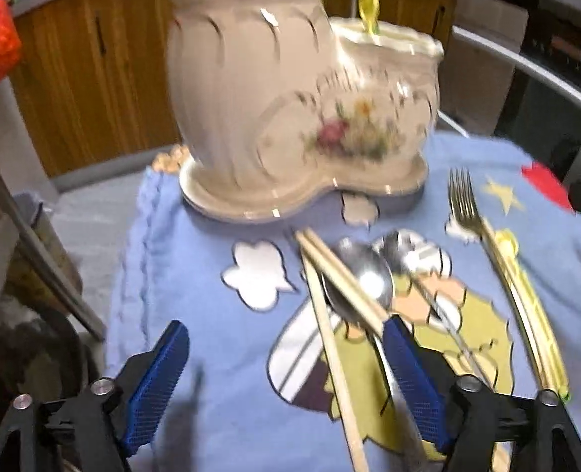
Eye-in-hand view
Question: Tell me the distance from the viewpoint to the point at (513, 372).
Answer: 12.9 centimeters

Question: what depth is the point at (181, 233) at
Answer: 18.9 centimeters

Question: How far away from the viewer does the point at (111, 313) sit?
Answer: 14.9 centimeters

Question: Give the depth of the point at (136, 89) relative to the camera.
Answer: 83.9 centimeters

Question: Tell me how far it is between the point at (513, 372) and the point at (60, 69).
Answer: 118.3 centimeters

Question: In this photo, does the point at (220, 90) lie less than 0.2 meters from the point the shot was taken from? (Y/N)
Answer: Y

